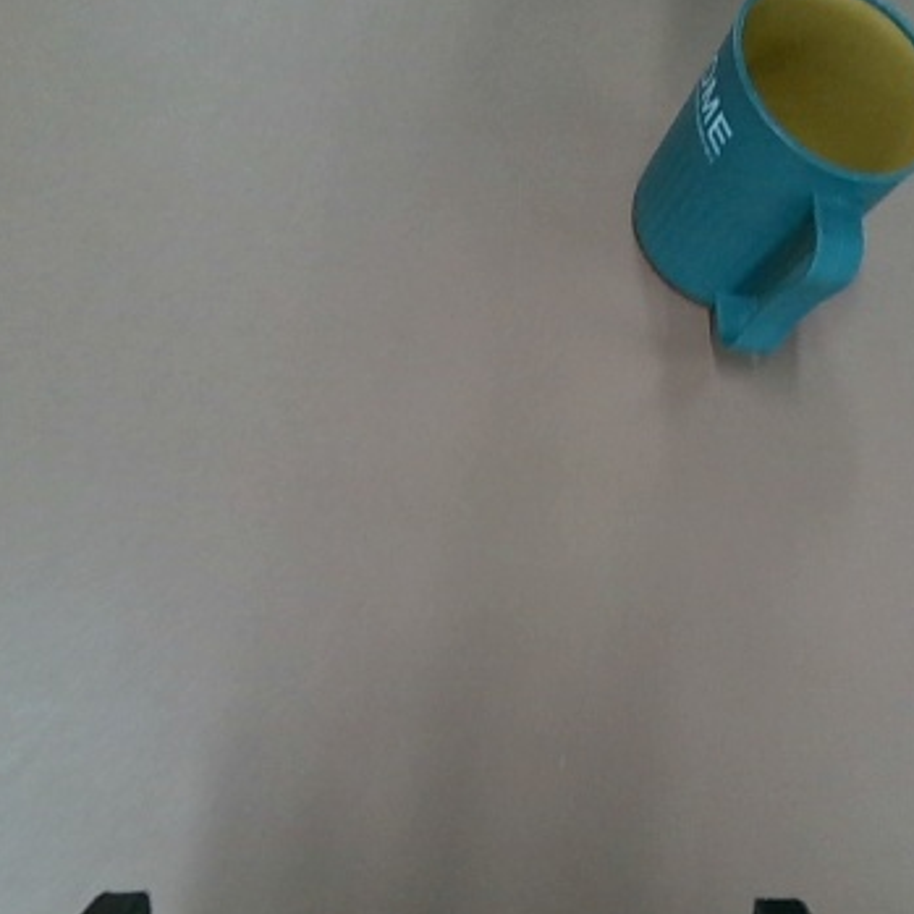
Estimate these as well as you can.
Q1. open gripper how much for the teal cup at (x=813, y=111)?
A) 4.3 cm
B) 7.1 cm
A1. B)

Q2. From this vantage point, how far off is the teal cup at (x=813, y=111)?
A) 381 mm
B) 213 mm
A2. A)

